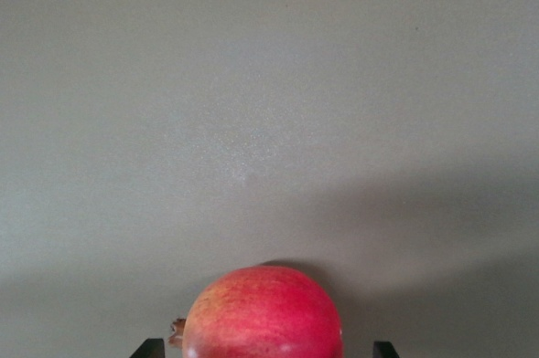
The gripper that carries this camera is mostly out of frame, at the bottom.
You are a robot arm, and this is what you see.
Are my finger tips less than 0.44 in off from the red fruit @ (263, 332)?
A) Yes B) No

B

